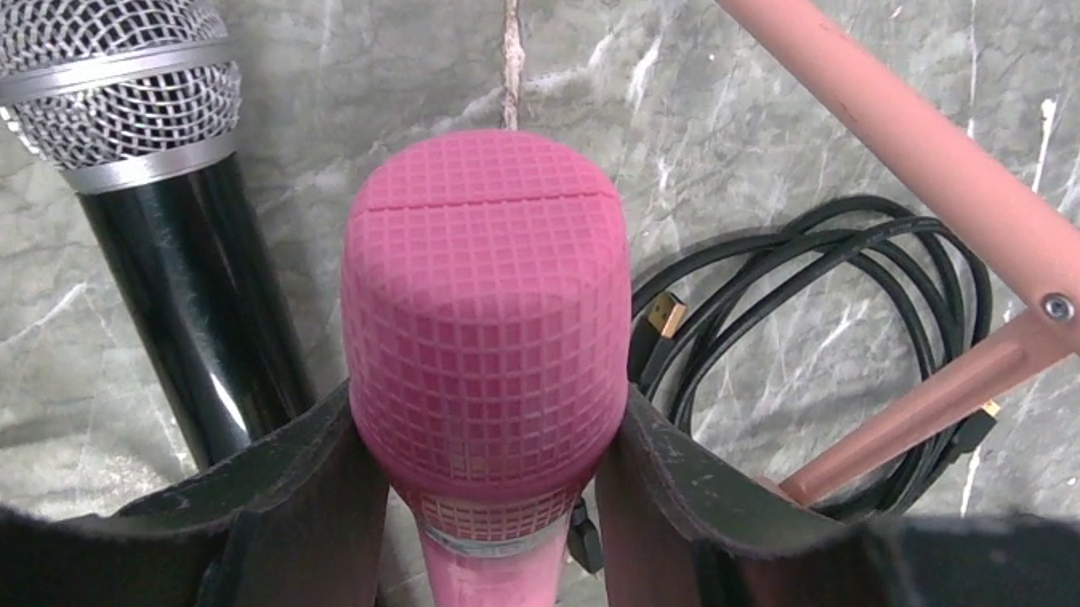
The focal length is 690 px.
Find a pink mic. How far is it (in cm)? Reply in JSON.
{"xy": [484, 269], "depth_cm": 8.4}
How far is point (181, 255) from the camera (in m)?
0.157
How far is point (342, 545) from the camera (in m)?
0.096
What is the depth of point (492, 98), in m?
0.205
